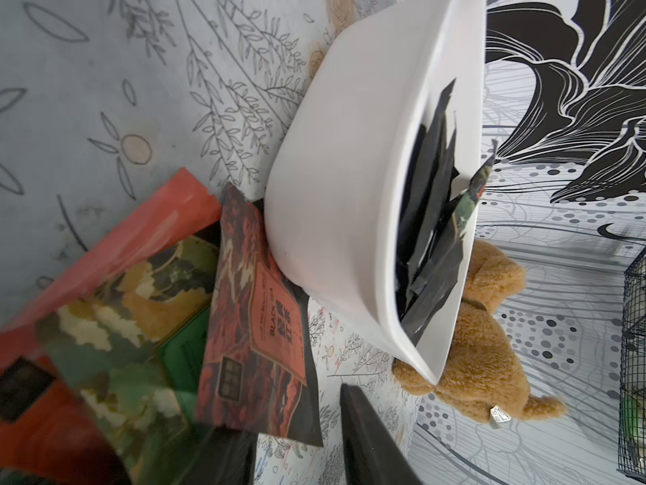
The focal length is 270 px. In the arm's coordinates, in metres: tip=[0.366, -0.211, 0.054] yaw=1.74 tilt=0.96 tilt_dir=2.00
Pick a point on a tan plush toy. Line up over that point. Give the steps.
Tan plush toy: at (491, 336)
Going straight down, the gripper lands at: (276, 387)
Error right in the picture ≈ 0.338 m
Error up in the picture ≈ -0.124 m, ignoring height (the point only appears above the landing spot because of the viewpoint)
Picture right, in the arm's axes = (cos(yaw), sin(yaw)) = (cos(1.74), sin(1.74)) = (-0.168, 0.986)
Picture up, in the arm's axes = (-sin(yaw), cos(yaw)) = (-0.986, -0.168)
Move = error right × picture right + error up × picture up = 0.338 × (-0.168, 0.986) + (-0.124) × (-0.986, -0.168) = (0.065, 0.354) m
New position = tip + move = (0.366, -0.211) + (0.065, 0.354) = (0.431, 0.143) m
Length of the move = √(0.065² + 0.354²) = 0.360 m
Already lined up (within 0.02 m)? 0.360 ≥ 0.02, so no
